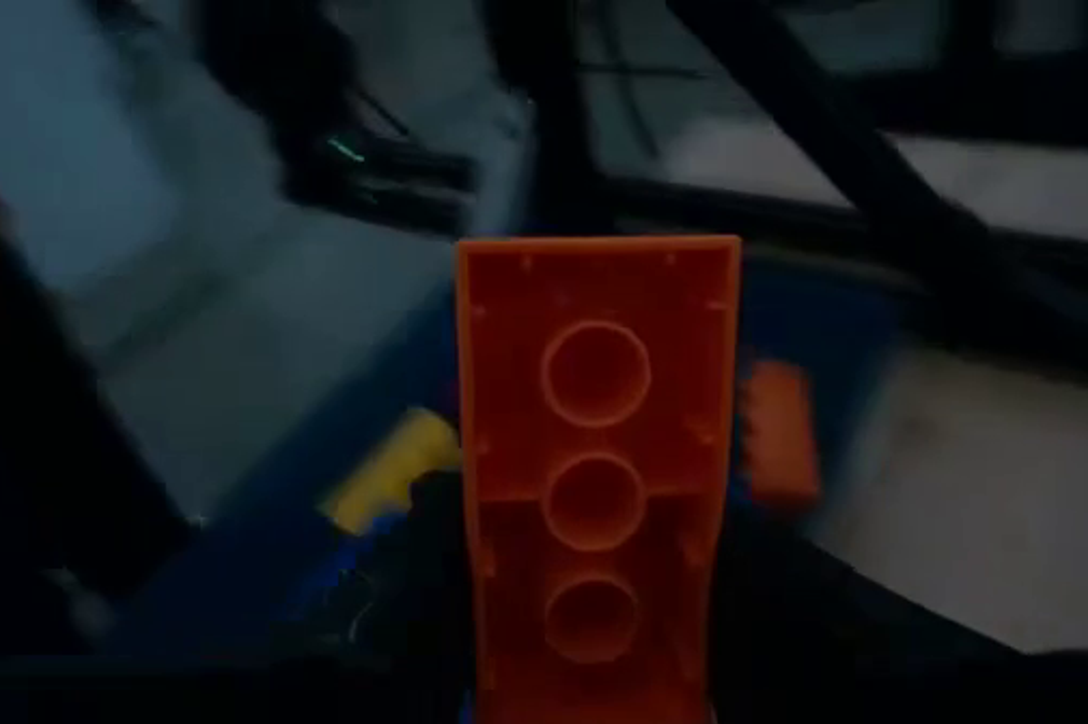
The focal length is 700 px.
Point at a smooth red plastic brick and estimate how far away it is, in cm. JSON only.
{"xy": [593, 313], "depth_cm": 8.4}
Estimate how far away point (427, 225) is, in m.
0.50
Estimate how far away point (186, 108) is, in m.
2.10
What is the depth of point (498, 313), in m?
0.08
